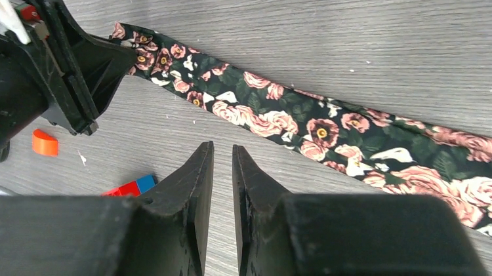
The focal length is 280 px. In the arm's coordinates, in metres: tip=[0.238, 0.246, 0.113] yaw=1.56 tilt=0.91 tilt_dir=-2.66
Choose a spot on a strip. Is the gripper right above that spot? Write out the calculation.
Strip: at (409, 156)
Going straight down, the gripper lands at: (282, 129)
Error right in the image ≈ 0.087 m
Error up in the image ≈ -0.010 m
Image right, in the arm's axes = (cos(yaw), sin(yaw)) = (cos(1.56), sin(1.56)) = (0.011, 1.000)
Image up, in the arm's axes = (-sin(yaw), cos(yaw)) = (-1.000, 0.011)
Move = error right * image right + error up * image up = 0.087 * (0.011, 1.000) + (-0.010) * (-1.000, 0.011) = (0.011, 0.087) m
New position = tip + move = (0.238, 0.246) + (0.011, 0.087) = (0.249, 0.333) m
Distance to move = sqrt(0.011^2 + 0.087^2) = 0.088 m
Lined up (within 0.02 m)? 0.088 >= 0.02, so no
